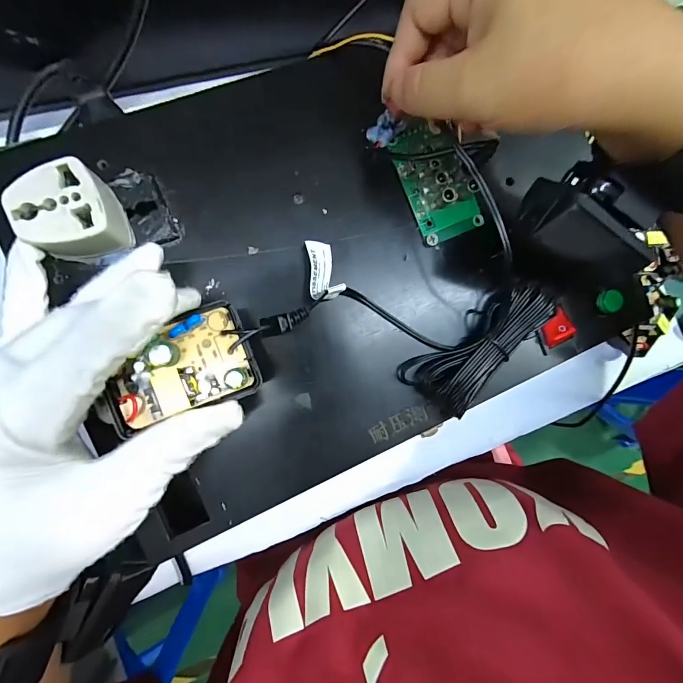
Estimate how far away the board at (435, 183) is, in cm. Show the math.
Edge pixels: (412, 120), (457, 236)
True span ≈ 7.3 cm
Span in pixels = sqrt((457 - 412)^2 + (236 - 120)^2) = 124 px
Focal length ≈ 380 px
Distance = focal length * true span / span in pixels = 380 * 7.3 / 124 = 22.4 cm
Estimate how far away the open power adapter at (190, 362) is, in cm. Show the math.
Edge pixels: (97, 411), (253, 352)
True span ≈ 6.5 cm
Span in pixels = sqrt((253 - 97)^2 + (411 - 352)^2) = 167 px
Distance = focal length * true span / span in pixels = 380 * 6.5 / 167 = 14.8 cm
